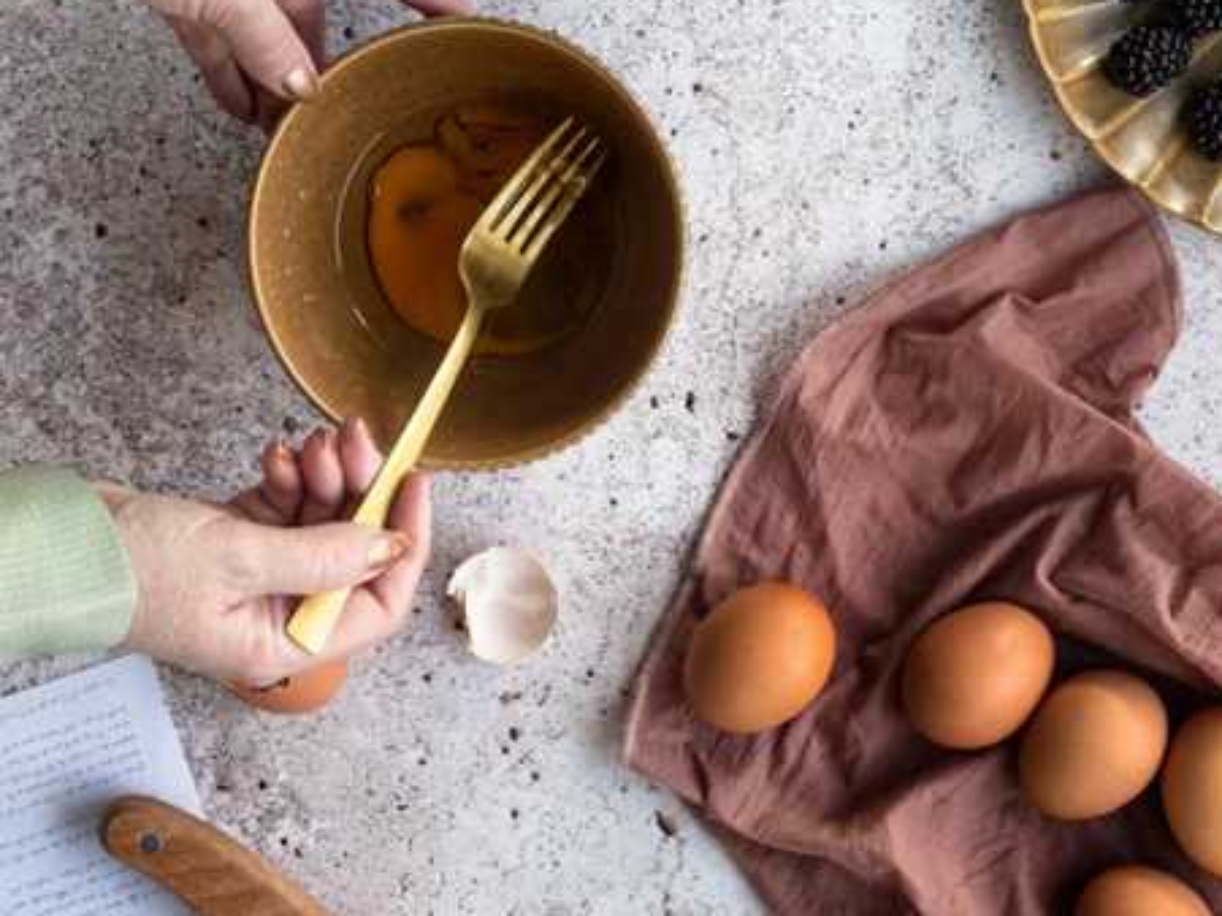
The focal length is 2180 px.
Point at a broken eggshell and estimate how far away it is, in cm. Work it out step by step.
Pixel: (296, 689)
Opposite edges: (234, 695), (345, 681)
Apparent span = √((345 − 234)² + (695 − 681)²) = 112 px
True span ≈ 3.8 cm
Distance = focal length × true span / apparent span = 2180 × 3.8 / 112 = 74.0 cm
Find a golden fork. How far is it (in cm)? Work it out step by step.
Pixel: (483, 288)
Opposite edges: (304, 646), (570, 120)
Apparent span = √((570 − 304)² + (646 − 120)²) = 589 px
True span ≈ 19.3 cm
Distance = focal length × true span / apparent span = 2180 × 19.3 / 589 = 71.4 cm
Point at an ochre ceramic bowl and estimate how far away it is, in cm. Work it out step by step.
Pixel: (348, 291)
Opposite edges: (326, 74), (602, 421)
Apparent span = √((602 − 326)² + (421 − 74)²) = 443 px
True span ≈ 14.5 cm
Distance = focal length × true span / apparent span = 2180 × 14.5 / 443 = 71.4 cm
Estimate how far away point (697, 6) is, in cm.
75.9
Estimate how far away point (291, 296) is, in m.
0.702
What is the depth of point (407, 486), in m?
0.664
